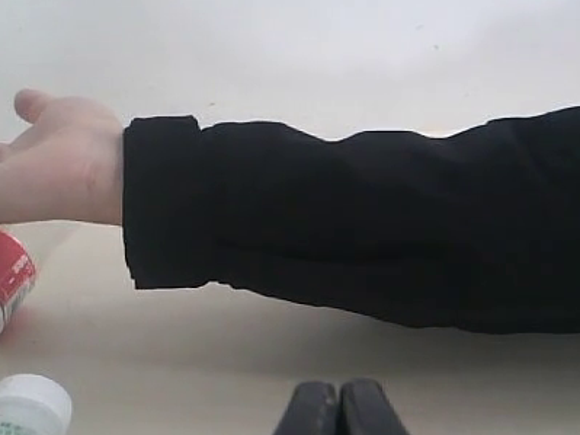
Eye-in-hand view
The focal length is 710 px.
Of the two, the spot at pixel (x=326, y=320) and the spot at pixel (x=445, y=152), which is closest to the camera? the spot at pixel (x=445, y=152)
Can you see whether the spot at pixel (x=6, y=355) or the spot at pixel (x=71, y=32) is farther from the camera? the spot at pixel (x=71, y=32)
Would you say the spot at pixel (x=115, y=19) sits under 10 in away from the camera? no
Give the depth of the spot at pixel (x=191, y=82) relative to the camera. 24.6 in
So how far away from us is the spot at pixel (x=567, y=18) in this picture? 24.2 in
